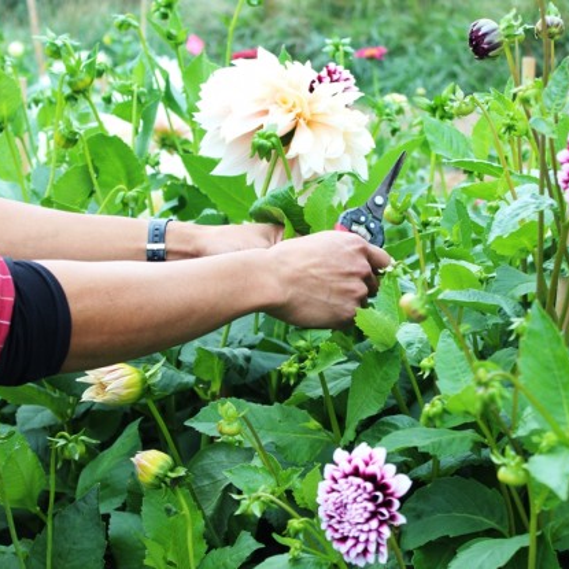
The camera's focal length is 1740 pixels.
A string stretched from pixel (47, 295) to the pink and white dahlia at (284, 113) would measure 1.2 feet.
distance from the green leaf at (273, 428) to the serrated leaf at (551, 376) is roughly 1.3 feet
The segment joining pixel (380, 291) and the pruning shears at (372, 210) has a length of 0.4 feet.
Straight-line distance, pixel (344, 132) to pixel (56, 309): 1.4 feet.
Seen from the camera, the pruning shears at (372, 210) lies at a depth of 5.6 feet.
